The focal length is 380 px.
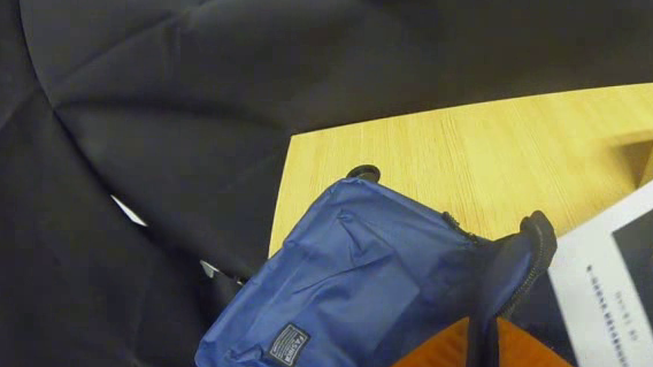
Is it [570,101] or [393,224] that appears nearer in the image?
[393,224]

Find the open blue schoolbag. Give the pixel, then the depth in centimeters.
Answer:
(348, 292), 35.0 centimeters

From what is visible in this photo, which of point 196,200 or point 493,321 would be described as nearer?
point 493,321

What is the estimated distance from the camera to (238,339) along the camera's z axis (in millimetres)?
345

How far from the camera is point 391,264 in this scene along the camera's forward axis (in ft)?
1.166

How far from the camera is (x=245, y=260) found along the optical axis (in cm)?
100.2

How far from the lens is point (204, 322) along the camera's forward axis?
768 millimetres

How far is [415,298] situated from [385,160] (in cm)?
33.1

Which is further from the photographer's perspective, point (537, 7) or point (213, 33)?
point (213, 33)

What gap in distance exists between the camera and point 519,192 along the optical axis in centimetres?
47.2

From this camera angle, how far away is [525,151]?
0.516 metres

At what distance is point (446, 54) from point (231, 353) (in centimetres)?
53.9

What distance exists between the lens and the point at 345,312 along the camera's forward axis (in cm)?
33.7

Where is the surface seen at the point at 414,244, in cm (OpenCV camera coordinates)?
(8.7, 7.0, 36.1)

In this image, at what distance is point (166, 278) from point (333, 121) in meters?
0.529

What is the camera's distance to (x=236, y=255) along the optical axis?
0.976 meters

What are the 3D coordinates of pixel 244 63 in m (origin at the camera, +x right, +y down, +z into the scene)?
(-0.145, -0.208, 0.556)

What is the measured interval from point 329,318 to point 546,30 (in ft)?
1.754
